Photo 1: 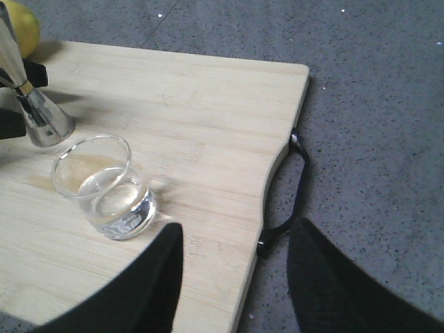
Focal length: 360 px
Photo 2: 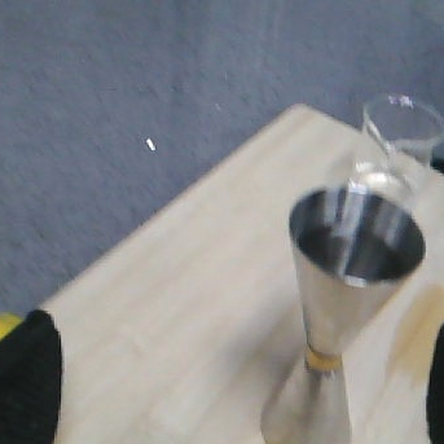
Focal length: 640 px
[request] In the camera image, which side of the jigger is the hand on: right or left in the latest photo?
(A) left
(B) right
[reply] (A)
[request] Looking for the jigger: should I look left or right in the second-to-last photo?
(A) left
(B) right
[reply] (A)
